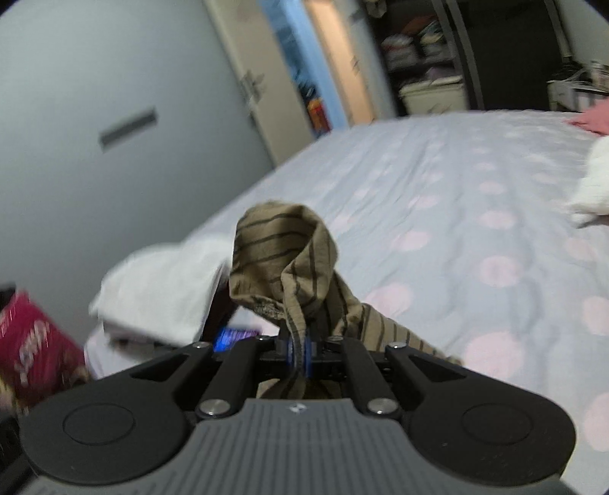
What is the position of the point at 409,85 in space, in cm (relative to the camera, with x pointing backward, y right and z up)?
(-209.6, 99.0, 154.6)

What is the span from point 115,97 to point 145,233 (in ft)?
2.902

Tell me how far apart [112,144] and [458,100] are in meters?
2.604

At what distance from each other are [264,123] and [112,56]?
1.334m

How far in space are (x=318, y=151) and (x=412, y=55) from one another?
170.9 cm

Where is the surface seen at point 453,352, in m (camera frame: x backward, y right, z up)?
(-0.292, 0.183, -0.116)

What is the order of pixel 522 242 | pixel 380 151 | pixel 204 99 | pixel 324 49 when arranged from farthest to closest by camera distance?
pixel 324 49
pixel 204 99
pixel 380 151
pixel 522 242

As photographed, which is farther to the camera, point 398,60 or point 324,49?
point 324,49

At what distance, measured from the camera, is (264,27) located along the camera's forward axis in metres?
2.051

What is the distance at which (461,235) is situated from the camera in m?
0.456

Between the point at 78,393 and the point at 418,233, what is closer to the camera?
the point at 78,393

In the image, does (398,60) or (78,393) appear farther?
(398,60)

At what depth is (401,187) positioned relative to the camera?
2.279 feet

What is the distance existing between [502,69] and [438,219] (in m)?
2.122

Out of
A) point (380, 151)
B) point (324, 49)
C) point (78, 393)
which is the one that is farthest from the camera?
point (324, 49)

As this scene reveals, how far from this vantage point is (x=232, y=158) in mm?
2044

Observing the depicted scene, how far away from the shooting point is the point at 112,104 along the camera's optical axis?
1.233 meters

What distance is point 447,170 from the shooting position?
0.689 m

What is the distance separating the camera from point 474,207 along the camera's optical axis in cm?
51.1

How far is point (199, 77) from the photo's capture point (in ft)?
5.576

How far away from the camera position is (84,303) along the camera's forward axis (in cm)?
121.2

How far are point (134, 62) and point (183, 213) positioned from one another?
1111 millimetres

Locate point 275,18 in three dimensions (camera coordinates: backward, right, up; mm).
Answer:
(-3123, -378, 3552)
